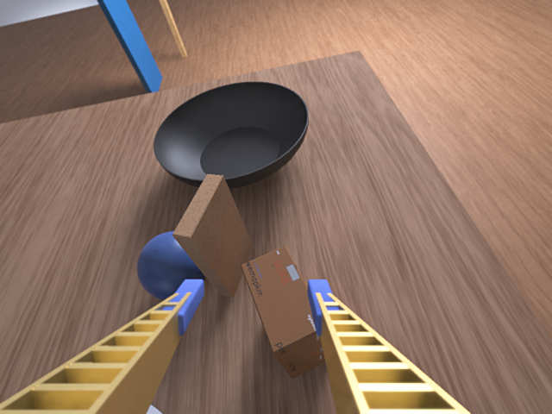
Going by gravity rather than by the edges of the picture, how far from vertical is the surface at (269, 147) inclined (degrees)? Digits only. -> 90
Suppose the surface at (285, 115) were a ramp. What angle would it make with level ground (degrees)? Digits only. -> 42
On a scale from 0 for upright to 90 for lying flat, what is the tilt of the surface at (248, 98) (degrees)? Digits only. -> 36
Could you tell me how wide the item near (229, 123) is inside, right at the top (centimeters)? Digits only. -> 20.5
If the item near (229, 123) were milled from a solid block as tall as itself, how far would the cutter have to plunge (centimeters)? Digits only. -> 5.0
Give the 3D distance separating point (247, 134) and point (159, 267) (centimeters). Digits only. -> 25.9
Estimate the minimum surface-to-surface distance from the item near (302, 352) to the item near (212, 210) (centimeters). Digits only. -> 3.6
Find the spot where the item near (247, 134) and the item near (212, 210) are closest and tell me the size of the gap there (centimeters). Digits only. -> 5.0
